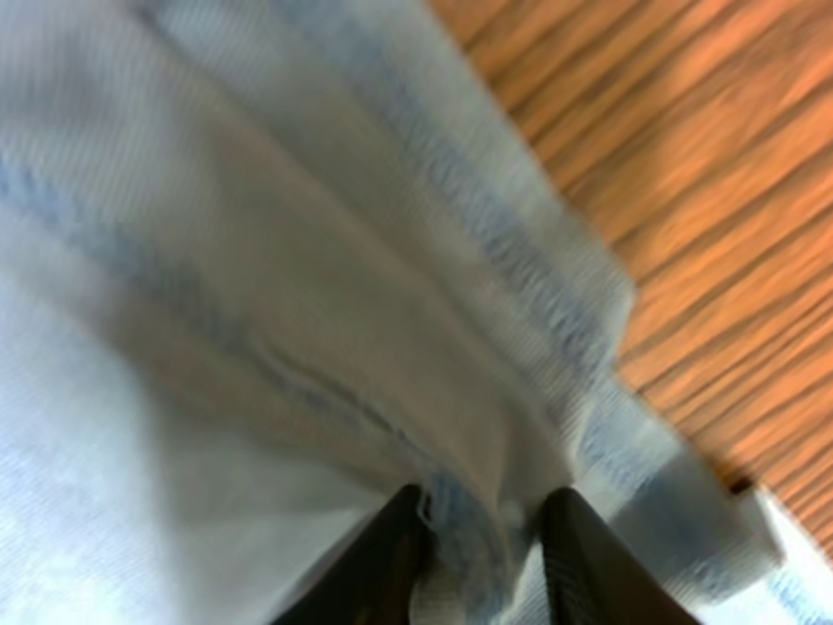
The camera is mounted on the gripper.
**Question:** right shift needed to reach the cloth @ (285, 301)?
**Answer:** no

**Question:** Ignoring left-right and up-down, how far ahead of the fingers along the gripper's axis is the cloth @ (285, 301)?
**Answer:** 1.1 cm in the pointing direction.

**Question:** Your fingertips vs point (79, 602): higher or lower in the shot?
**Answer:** The fingertips are higher in the shot.

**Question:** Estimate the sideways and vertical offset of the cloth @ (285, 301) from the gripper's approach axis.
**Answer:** Go 3.2 cm left and 3.5 cm up.

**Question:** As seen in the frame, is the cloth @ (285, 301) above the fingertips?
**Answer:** Yes.

